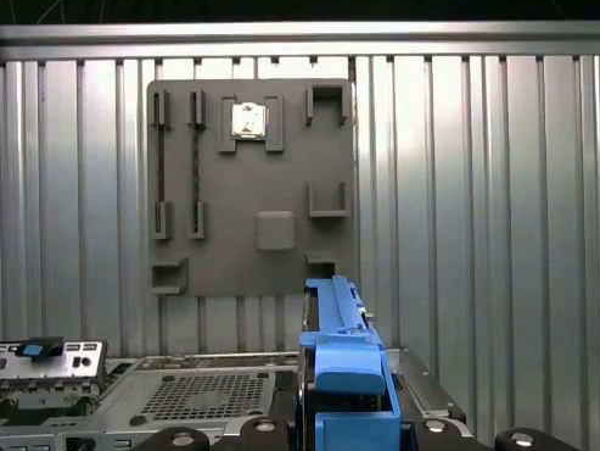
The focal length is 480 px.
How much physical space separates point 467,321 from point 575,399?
0.142 meters

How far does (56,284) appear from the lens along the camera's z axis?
1.619 ft

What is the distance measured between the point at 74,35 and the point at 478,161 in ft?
1.420

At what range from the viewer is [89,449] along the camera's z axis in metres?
0.324

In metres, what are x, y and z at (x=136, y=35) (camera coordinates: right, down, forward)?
(-0.166, -0.193, 0.484)

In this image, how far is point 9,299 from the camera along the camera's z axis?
494mm

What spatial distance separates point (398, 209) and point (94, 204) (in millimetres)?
310

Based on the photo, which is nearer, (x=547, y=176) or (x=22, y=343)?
(x=22, y=343)

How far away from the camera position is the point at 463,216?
494mm

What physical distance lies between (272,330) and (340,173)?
0.173 m

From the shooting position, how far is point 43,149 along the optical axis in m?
0.490

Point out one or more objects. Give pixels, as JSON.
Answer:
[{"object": "disk", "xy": [336, 328]}]

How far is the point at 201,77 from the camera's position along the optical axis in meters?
0.486

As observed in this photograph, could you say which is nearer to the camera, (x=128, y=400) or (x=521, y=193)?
(x=128, y=400)

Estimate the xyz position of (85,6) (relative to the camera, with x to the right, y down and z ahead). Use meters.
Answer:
(-0.582, -0.595, 1.290)

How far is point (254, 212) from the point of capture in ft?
1.587

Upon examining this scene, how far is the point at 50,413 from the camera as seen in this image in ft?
1.183

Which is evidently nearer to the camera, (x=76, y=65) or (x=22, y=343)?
(x=22, y=343)
